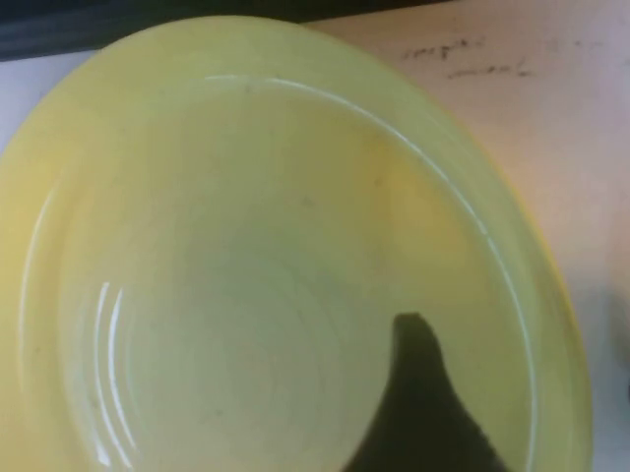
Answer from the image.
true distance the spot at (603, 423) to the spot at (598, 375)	11 mm
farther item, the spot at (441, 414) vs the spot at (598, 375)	the spot at (598, 375)
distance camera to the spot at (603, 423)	140 mm
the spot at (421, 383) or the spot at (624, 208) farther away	the spot at (624, 208)
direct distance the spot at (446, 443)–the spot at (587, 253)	90 mm
